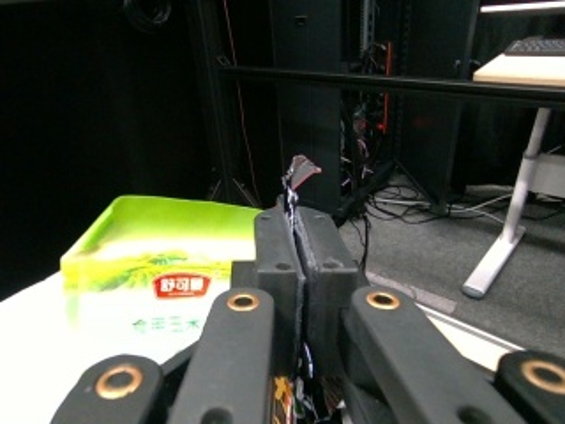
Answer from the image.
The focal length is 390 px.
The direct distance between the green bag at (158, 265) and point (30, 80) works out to 1088 millimetres.
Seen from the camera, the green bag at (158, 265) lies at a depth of 257 millimetres.
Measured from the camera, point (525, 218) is 1738 millimetres away.
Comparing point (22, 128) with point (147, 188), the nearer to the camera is point (22, 128).
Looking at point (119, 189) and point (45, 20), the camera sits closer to point (45, 20).
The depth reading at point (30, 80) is 1041 millimetres.
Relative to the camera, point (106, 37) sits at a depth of 1167 millimetres.
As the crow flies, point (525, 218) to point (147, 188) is 1605 millimetres.
